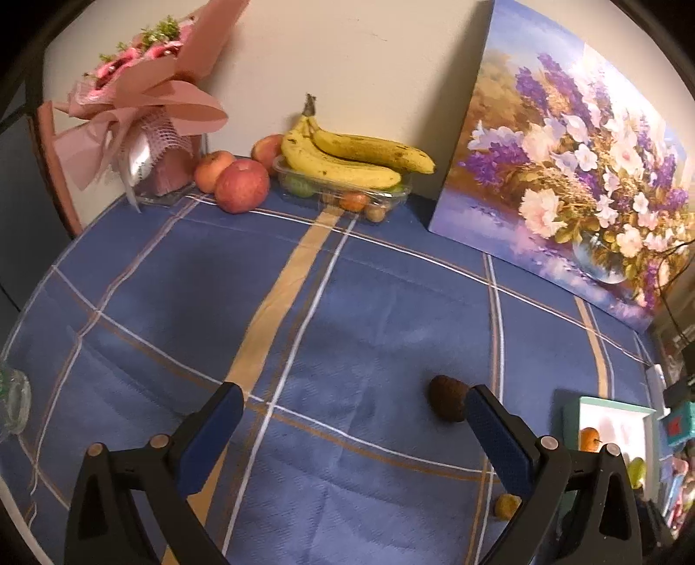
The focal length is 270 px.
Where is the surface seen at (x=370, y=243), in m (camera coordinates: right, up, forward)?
(0.023, 0.074, 0.313)

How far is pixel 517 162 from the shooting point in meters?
0.26

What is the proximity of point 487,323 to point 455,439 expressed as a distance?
134 millimetres

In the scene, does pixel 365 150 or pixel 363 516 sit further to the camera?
pixel 365 150

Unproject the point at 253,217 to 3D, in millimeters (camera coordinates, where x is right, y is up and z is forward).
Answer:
(-126, 113, 315)

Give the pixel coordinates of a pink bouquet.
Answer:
(139, 100)

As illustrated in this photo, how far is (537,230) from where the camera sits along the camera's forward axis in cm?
30.2

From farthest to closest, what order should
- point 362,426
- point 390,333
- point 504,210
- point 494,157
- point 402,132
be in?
1. point 402,132
2. point 504,210
3. point 494,157
4. point 390,333
5. point 362,426

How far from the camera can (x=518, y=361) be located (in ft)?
0.80

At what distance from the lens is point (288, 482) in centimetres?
15.6

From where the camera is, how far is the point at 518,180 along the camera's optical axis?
0.890 ft

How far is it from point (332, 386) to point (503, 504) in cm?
18.3

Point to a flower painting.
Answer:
(564,174)

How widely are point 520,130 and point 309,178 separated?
11.03 inches

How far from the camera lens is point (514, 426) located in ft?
0.23

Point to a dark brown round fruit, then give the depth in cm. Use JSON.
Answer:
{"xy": [449, 397], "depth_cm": 19.1}

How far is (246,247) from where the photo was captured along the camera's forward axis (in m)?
0.28

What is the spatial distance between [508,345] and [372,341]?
0.15 metres

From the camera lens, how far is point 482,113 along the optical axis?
23.3cm

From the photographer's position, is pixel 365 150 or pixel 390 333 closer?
pixel 390 333
